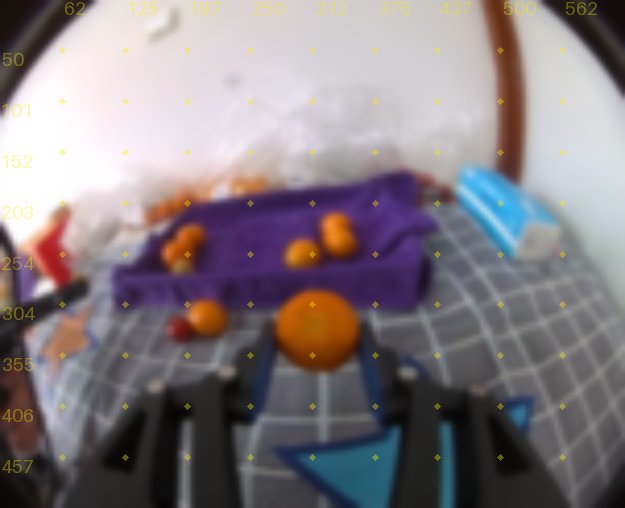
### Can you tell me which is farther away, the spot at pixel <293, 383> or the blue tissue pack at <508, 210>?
The blue tissue pack at <508, 210>.

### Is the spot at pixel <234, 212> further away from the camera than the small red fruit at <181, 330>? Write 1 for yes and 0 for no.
1

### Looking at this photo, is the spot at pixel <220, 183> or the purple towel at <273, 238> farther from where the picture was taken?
The spot at pixel <220, 183>.

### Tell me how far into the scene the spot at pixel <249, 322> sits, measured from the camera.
20.4 centimetres.

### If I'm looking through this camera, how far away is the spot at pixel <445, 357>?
14.5 centimetres.

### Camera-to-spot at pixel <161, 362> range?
16.7 centimetres.

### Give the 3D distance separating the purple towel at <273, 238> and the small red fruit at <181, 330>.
16.4 centimetres.

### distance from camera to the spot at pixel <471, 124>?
32.1 centimetres.

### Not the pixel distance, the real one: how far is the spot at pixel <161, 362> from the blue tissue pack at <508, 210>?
38.5 centimetres.

